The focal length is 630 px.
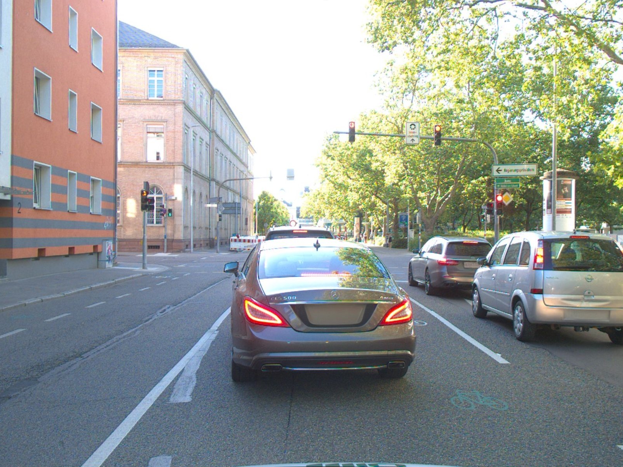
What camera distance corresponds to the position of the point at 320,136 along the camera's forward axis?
234 feet

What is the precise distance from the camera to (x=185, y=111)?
45.1 metres

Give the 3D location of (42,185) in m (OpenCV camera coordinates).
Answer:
(-8.73, -1.48, 20.58)

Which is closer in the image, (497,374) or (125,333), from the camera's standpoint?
(497,374)

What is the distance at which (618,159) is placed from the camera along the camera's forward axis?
1789 centimetres

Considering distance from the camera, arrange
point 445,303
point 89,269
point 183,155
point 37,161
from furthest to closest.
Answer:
1. point 183,155
2. point 89,269
3. point 37,161
4. point 445,303

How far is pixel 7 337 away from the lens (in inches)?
370

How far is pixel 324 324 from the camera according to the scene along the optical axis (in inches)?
223

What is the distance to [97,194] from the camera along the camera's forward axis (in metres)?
25.6

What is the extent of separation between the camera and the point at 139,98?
44.3m

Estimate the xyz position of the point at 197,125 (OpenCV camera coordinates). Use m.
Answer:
(-9.07, -8.18, 50.01)

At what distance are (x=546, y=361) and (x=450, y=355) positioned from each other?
1164 millimetres

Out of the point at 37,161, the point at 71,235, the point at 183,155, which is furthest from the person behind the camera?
the point at 183,155

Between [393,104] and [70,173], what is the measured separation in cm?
3040

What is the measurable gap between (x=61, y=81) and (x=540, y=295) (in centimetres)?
1799

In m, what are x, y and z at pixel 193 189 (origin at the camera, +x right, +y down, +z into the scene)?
(-9.08, -3.23, 48.57)

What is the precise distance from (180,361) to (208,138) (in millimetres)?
49680

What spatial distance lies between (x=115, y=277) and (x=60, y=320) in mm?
9840

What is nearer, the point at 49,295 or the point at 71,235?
the point at 49,295

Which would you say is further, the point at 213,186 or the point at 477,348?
the point at 213,186

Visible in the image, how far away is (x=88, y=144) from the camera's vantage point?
24.0 meters

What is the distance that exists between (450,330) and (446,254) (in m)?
5.71

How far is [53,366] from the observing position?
7546 millimetres
